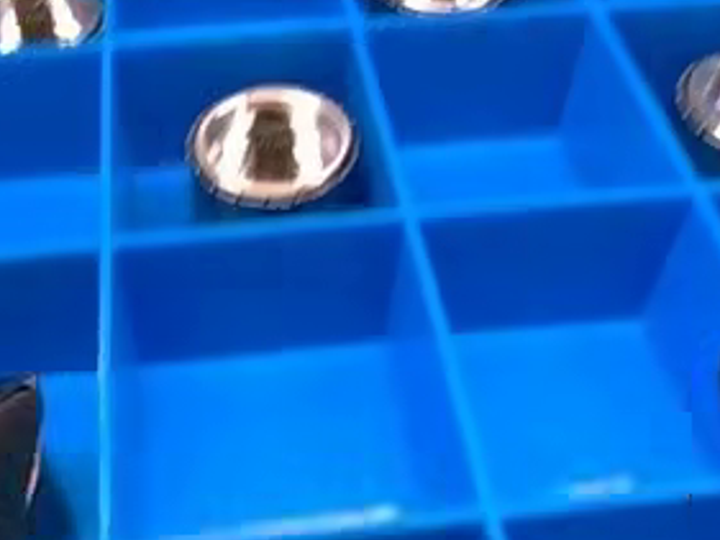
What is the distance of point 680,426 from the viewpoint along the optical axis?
0.190 meters

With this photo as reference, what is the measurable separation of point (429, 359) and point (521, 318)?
3.7 cm

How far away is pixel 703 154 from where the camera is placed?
21.4 centimetres

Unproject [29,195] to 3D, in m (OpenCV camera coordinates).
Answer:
(-0.074, -0.017, 0.222)

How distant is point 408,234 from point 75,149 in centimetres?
8.8

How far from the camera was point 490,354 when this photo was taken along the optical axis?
0.650 ft

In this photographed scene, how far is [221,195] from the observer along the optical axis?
195 mm

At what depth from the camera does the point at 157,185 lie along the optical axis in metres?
0.223

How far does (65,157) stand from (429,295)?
10.0cm

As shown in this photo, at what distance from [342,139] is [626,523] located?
3.67 inches

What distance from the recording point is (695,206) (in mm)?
184

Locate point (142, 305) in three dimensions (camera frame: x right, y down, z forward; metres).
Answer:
(-0.040, 0.007, 0.182)

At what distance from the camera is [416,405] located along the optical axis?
178 mm

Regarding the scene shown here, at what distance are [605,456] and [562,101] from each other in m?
0.089

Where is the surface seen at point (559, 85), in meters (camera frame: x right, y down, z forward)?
(0.045, -0.042, 0.233)

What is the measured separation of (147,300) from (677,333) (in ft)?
0.322

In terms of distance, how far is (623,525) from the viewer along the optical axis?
0.487 feet

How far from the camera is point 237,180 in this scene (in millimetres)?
196
